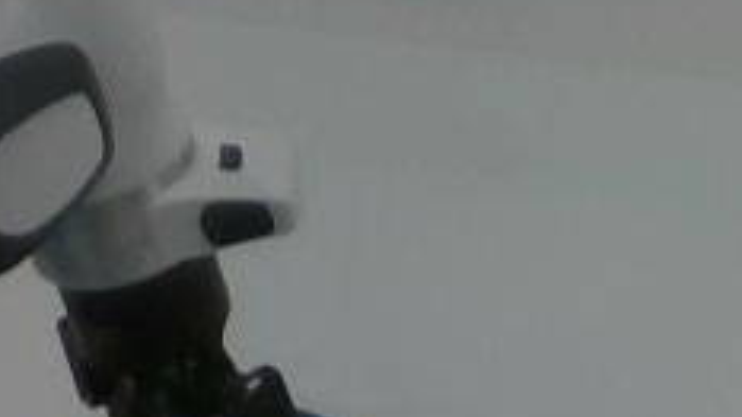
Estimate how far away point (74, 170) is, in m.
0.799
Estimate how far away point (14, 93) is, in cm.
77.3
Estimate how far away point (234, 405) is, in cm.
90.9
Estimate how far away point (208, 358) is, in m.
0.926
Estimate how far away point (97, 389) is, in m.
1.006
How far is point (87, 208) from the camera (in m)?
0.855
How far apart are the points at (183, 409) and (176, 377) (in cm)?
1.6
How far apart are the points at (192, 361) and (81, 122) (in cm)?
16.5
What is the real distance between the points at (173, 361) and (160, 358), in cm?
0.7
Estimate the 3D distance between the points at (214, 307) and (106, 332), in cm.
5.2
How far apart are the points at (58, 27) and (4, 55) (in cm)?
3.1
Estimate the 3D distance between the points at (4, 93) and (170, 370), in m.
0.213
